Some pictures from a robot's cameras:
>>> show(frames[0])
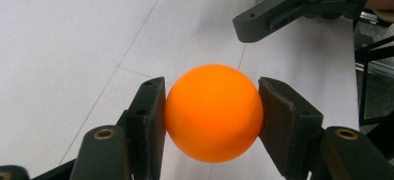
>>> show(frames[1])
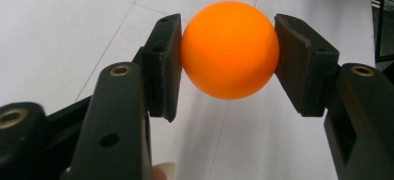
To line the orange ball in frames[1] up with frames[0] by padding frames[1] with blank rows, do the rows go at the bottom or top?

Top

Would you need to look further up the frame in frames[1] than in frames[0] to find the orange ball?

Yes

